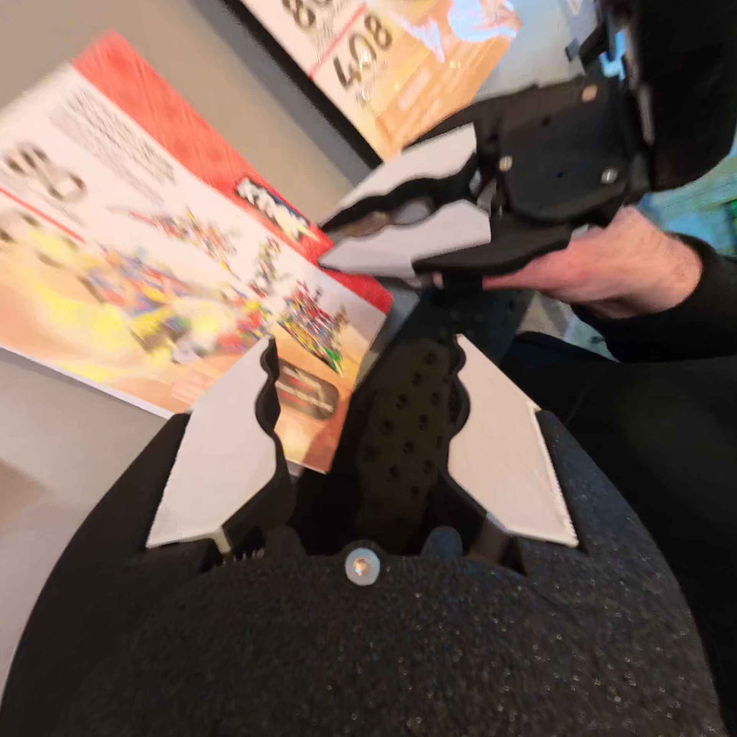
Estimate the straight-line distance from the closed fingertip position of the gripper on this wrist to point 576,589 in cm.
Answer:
11.8

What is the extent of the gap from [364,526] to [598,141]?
0.748ft

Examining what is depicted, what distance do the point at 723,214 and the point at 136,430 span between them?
17.706ft

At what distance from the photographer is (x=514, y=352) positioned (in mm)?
294

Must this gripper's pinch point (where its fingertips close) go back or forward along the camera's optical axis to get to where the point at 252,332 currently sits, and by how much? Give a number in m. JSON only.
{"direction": "forward", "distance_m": 0.027}

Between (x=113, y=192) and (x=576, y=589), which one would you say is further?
(x=113, y=192)

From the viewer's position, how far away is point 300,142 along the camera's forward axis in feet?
0.666

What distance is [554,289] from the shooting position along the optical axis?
0.183 m

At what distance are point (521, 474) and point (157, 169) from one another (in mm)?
209

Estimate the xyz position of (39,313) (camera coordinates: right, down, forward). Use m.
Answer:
(-0.141, -0.024, 0.132)

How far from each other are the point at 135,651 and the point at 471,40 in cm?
35.0

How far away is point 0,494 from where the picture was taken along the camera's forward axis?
124 millimetres

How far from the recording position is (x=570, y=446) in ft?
0.255

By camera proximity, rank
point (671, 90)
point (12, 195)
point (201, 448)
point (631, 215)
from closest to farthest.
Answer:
point (201, 448)
point (671, 90)
point (12, 195)
point (631, 215)

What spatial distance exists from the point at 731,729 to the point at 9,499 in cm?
30.2

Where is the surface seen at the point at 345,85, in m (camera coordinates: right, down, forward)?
(-0.014, -0.174, 0.190)

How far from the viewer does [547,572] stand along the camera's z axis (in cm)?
5.4

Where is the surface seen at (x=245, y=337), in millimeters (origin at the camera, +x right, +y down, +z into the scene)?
(-71, -18, 177)

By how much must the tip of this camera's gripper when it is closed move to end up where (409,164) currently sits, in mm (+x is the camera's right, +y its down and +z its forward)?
(23, -99, 22)

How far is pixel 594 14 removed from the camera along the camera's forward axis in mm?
914

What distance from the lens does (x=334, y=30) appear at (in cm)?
18.2

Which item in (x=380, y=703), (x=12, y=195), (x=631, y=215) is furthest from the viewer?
(x=631, y=215)

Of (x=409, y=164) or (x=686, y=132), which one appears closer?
(x=686, y=132)

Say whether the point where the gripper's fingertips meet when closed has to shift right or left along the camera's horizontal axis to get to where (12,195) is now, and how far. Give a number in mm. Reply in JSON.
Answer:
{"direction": "left", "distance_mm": 149}

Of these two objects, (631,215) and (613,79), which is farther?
(631,215)

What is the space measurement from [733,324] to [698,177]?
116mm

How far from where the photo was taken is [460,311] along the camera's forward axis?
25.2 centimetres
